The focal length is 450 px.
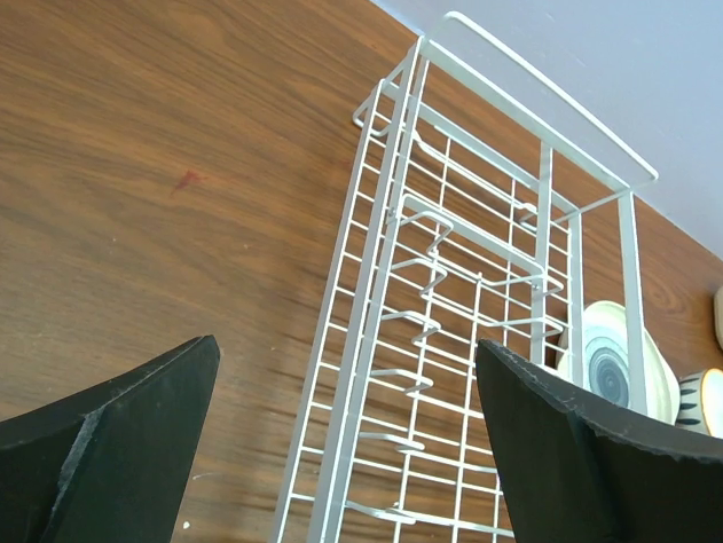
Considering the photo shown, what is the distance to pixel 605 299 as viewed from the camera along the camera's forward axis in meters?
0.549

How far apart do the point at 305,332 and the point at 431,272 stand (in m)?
0.139

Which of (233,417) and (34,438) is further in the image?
(233,417)

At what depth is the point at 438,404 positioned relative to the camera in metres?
0.376

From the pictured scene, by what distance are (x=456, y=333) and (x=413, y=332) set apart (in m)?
0.049

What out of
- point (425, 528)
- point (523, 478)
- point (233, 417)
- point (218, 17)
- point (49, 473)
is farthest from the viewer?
point (218, 17)

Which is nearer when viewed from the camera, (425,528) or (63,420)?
(63,420)

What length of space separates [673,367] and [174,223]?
0.635 metres

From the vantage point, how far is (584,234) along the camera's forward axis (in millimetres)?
566

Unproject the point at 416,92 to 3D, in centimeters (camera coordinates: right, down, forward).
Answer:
(4.2, -13.6, 33.9)

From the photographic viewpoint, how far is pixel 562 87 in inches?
21.15

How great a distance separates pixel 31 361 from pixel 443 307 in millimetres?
301

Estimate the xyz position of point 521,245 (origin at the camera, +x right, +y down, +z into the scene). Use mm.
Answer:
(178, -29, 492)

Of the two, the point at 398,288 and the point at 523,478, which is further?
the point at 398,288

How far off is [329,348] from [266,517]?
0.120m

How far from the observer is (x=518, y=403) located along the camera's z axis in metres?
0.107

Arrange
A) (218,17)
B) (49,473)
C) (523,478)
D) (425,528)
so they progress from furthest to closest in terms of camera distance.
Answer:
(218,17) → (425,528) → (523,478) → (49,473)

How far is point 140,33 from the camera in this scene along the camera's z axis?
0.334m

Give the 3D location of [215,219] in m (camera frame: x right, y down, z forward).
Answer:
(-0.105, -0.038, 0.324)

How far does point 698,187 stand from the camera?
639 mm

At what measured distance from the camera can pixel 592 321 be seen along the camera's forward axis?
50.2cm

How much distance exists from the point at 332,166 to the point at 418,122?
129 mm

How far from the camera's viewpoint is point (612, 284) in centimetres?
56.6
